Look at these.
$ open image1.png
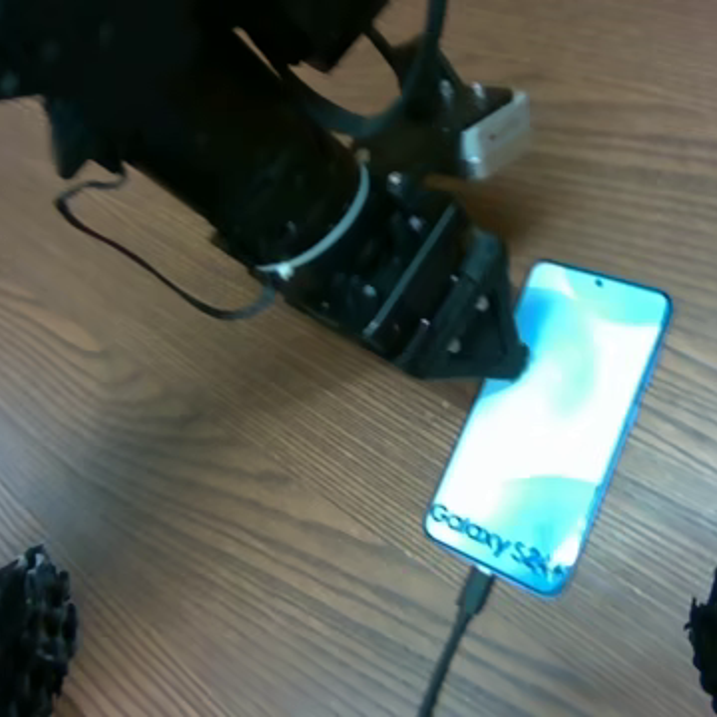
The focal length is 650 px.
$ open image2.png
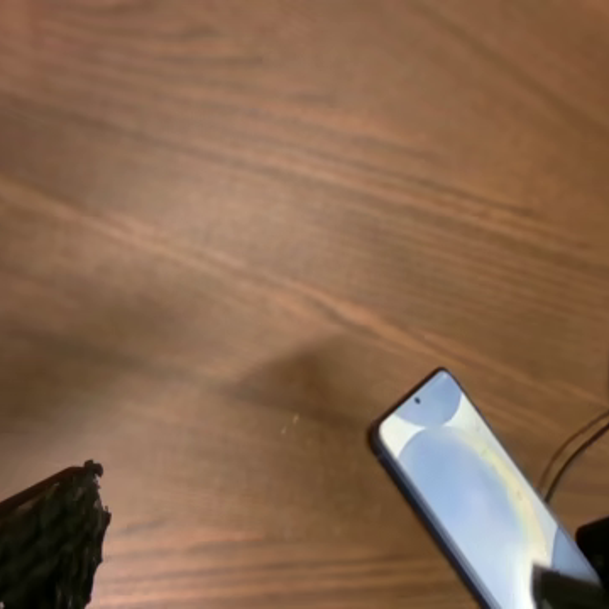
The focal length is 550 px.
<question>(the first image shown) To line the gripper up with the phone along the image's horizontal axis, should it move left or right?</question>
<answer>right</answer>
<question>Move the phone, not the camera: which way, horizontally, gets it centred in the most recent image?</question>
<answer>left</answer>
